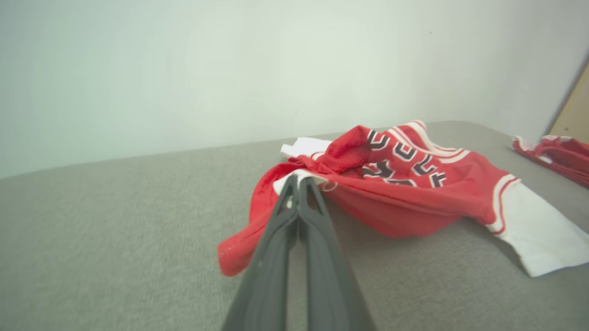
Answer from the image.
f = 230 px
depth reading for the point at column 128, row 91	44.9 centimeters
the point at column 157, row 95 depth (from camera)	47.0 centimeters
the point at column 478, row 257 z-depth	20.7 centimeters
the point at column 83, row 297/the point at column 499, row 165 farther from lens	the point at column 499, row 165
